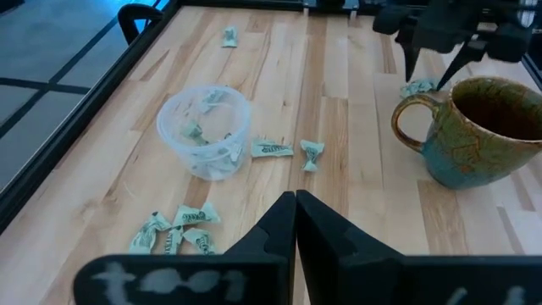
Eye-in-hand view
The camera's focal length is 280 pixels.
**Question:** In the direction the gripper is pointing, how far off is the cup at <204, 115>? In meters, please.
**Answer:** Approx. 0.268 meters

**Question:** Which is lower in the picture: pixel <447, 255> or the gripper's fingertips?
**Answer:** Pixel <447, 255>

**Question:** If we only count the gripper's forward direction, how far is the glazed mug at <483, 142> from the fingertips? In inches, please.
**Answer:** Approx. 6.1 inches

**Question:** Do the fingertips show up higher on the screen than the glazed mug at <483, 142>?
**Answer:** No

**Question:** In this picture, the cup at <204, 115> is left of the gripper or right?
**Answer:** Left

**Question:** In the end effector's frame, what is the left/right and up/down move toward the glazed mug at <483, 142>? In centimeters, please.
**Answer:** Right by 19.2 centimeters / down by 2.2 centimeters

